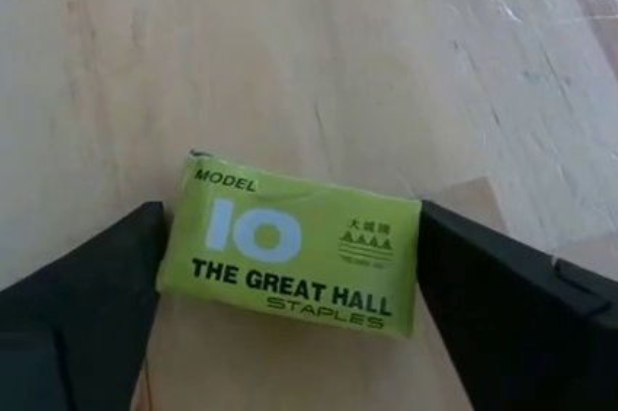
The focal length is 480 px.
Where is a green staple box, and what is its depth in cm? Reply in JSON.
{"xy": [293, 249], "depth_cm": 9.5}
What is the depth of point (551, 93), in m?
0.121
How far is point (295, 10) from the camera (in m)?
0.126
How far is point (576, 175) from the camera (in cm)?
11.6
